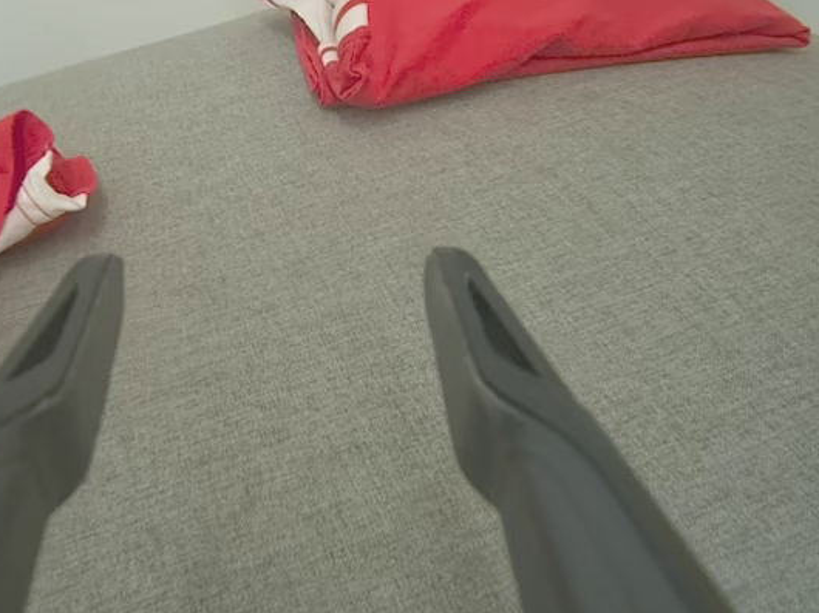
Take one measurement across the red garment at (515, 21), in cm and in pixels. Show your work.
Physical size ~ 22.5 cm
Opposite edges: (292, 14), (806, 31)
Apparent size = sqrt((806 - 292)**2 + (31 - 14)**2) = 514 px
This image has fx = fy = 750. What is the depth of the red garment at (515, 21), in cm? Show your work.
Depth = focal length * physical size / apparent size = 750 * 22.5 / 514 = 32.8 cm
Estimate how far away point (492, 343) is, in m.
0.09
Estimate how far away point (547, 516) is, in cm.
7.3
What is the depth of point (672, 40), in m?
0.31
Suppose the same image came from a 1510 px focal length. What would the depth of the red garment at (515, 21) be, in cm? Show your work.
Depth = focal length * physical size / apparent size = 1510 * 22.5 / 514 = 66.1 cm
